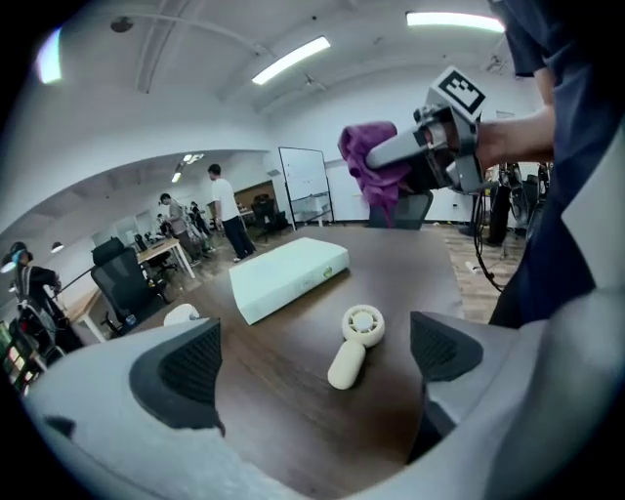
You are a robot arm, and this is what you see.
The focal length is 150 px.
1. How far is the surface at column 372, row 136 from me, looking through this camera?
I'd say 5.9 inches.
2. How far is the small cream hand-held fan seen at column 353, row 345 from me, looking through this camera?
I'd say 8.1 inches.
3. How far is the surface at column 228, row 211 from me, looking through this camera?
I'd say 82.3 inches.
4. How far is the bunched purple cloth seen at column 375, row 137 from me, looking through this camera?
I'd say 5.9 inches.
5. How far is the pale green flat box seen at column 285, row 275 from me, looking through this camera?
I'd say 14.2 inches.
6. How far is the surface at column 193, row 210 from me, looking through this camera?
I'd say 144.3 inches.
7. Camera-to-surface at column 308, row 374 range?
The surface at column 308, row 374 sits about 7.7 inches away.
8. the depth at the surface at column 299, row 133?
Roughly 116.5 inches from the viewpoint.
